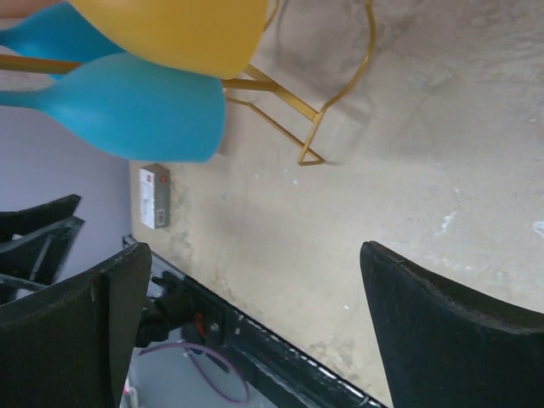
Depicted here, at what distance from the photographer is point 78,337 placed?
8.7cm

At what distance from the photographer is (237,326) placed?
59.9cm

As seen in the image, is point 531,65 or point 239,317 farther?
point 239,317

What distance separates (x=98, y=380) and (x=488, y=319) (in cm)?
9.7

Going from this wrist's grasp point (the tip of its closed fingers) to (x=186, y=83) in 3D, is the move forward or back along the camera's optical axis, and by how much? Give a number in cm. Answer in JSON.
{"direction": "forward", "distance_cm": 10.3}

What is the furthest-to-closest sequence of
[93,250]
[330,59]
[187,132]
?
1. [93,250]
2. [330,59]
3. [187,132]

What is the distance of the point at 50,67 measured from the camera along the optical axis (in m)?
0.258

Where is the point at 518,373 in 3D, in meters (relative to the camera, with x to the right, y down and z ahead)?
(0.040, 0.028, 0.061)

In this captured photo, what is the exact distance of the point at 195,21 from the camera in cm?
20.4

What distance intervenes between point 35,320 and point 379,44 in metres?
0.378

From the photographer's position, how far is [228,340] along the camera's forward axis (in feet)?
2.038

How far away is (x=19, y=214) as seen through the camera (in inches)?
17.72

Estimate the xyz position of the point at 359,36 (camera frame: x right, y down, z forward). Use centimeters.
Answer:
(8.9, -17.0, 38.1)

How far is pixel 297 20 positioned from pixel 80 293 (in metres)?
0.423

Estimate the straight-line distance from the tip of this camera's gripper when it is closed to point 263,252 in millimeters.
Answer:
390

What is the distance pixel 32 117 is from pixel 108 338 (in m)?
0.731

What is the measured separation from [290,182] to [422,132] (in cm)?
17.7

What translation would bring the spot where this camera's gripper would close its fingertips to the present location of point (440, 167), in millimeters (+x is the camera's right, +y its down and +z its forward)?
(161, -51, 194)

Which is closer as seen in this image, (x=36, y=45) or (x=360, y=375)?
(x=36, y=45)

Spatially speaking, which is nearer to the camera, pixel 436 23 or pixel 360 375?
pixel 436 23

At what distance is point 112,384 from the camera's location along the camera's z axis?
0.107 meters

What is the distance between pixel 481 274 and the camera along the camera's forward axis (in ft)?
1.090

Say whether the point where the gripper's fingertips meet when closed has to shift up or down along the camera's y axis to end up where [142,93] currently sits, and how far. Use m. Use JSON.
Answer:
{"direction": "up", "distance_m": 0.089}

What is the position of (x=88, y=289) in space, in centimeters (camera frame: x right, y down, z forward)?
(-4.7, 2.2, 9.3)

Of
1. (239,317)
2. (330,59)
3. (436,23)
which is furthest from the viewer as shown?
(239,317)

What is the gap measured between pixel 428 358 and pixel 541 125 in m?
0.275

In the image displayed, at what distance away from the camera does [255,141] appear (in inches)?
20.18
